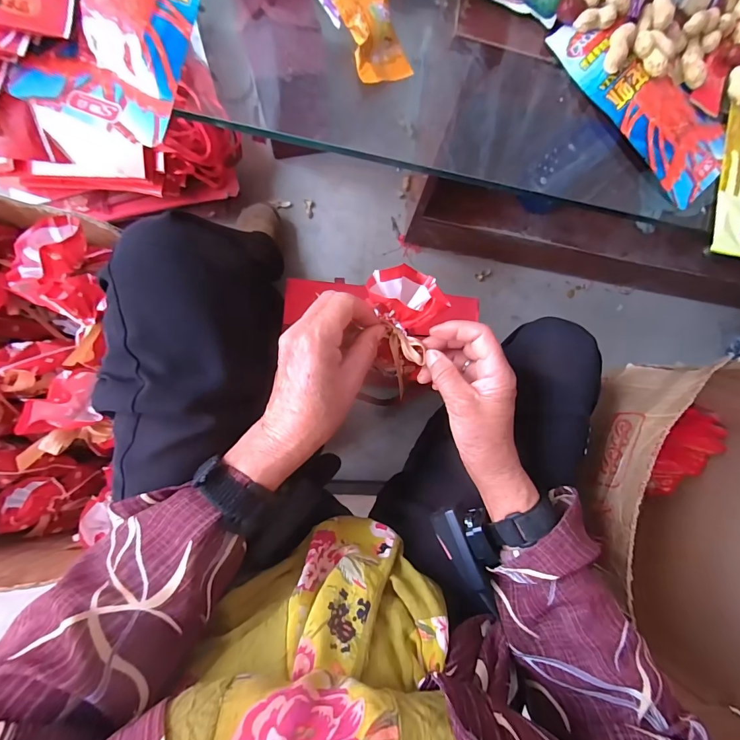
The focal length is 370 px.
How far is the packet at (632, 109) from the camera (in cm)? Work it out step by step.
Edge pixels: (561, 26), (700, 196)
Actual size ≈ 19.8 cm
Apparent size = √((700 − 561)² + (196 − 26)²) = 220 px
Distance = focal length × actual size / apparent size = 370 × 19.8 / 220 = 33.3 cm
